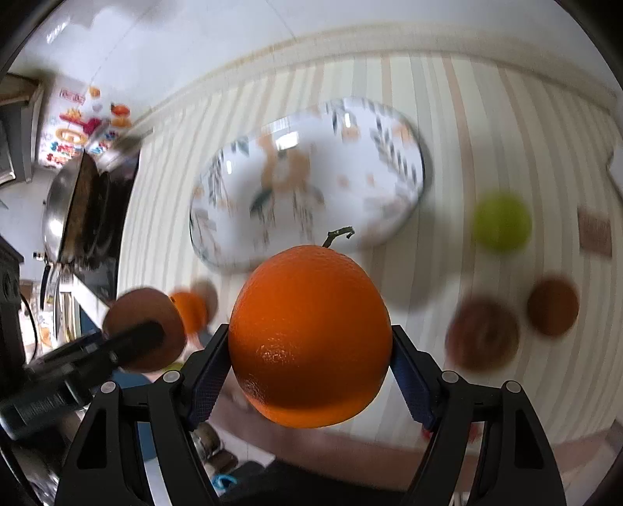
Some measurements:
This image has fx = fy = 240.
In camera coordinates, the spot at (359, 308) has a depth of 3 inches.
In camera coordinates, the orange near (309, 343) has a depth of 3 inches.
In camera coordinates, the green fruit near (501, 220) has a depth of 5 inches.
